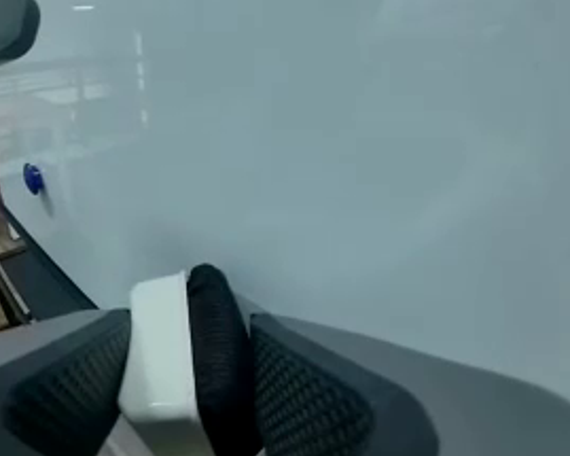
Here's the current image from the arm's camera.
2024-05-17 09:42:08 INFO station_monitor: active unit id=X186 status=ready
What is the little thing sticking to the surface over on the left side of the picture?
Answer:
It's a small, round blue object that looks like a magnet.
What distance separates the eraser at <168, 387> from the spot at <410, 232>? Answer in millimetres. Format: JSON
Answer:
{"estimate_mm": 89}
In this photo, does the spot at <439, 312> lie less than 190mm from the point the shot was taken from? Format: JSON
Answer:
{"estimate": true}
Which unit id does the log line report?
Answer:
The log line reports unit id X186.
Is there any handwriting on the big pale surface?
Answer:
No, there is no visible handwriting on it.
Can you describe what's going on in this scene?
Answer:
A gripper with dark, textured fingers is holding a white and black block that looks like a whiteboard eraser, in front of a glossy, pale surface that looks like a whiteboard. A small blue round piece is attached to the surface on the left, and faint reflections show near the upper left.
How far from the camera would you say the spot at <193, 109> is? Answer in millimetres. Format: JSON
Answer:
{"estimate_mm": 114}
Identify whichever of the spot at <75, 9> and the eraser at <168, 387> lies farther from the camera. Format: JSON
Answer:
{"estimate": "spot at <75, 9>"}
